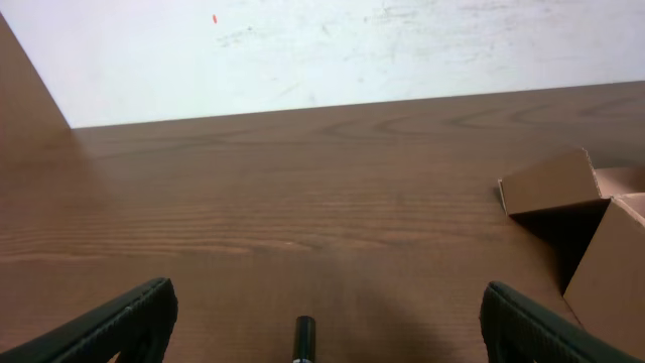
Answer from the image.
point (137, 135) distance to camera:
59.3 cm.
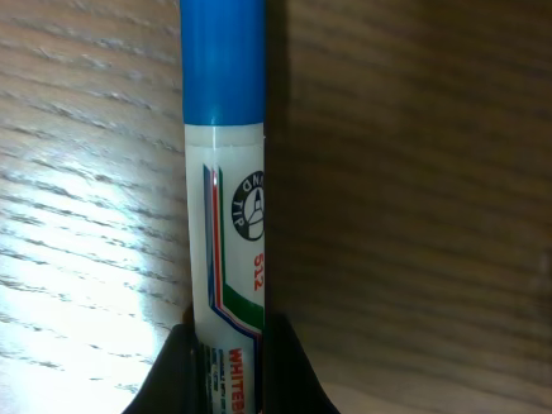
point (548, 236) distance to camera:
10.0 cm.
